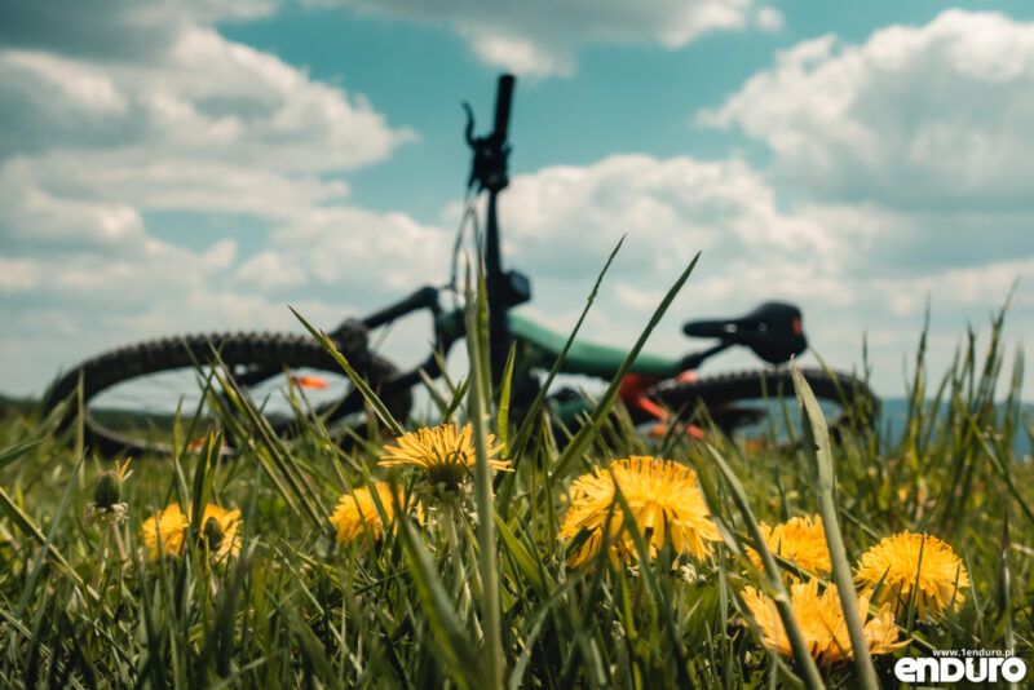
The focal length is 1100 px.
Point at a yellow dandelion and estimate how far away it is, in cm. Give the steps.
Pixel: (649, 505)
Edges: (568, 511), (707, 511)
Size in the image = 707 - 568 = 139 px
Physical size ≈ 4.4 cm
Distance = focal length · physical size / size in the image = 1100 · 4.4 / 139 = 34.8 cm
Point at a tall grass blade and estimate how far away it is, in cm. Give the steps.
Pixel: (617, 384)
Edges: (555, 482), (697, 252)
Size in the image = √((697 - 555)² + (482 - 252)²) = 270 px
Physical size ≈ 8.6 cm
Distance = focal length · physical size / size in the image = 1100 · 8.6 / 270 = 35.0 cm
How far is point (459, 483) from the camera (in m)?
0.344
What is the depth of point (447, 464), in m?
0.344
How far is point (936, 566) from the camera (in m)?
0.363
